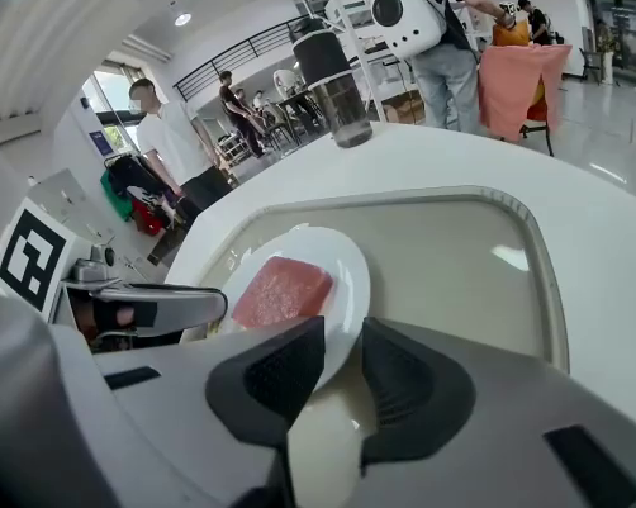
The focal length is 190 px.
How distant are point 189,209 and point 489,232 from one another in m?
2.75

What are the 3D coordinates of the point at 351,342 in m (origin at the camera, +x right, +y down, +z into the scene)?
(0.018, 0.052, 0.108)

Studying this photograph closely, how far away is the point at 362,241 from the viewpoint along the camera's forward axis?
0.552 ft

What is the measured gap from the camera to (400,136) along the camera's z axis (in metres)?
0.28

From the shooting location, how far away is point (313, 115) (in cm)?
287.6

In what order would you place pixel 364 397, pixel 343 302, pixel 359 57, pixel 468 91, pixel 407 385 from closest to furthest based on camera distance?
pixel 407 385, pixel 364 397, pixel 343 302, pixel 468 91, pixel 359 57

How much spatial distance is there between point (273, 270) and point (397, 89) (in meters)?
1.96

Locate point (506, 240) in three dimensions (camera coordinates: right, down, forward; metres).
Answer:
(0.131, -0.005, 0.097)

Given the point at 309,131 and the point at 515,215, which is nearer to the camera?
the point at 515,215

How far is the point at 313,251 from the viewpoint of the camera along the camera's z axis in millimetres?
174

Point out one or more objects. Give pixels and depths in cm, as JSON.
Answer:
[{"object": "plate", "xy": [347, 262], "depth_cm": 14.6}, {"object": "meat", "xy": [280, 290], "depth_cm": 14.1}]

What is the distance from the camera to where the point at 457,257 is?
11.3 cm

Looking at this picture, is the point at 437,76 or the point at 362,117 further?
the point at 437,76

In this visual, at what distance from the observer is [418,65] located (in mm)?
664

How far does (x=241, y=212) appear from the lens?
392mm

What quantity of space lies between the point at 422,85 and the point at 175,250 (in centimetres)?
307.8

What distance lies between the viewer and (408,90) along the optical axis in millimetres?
1238

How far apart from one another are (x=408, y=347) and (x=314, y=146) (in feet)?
1.76
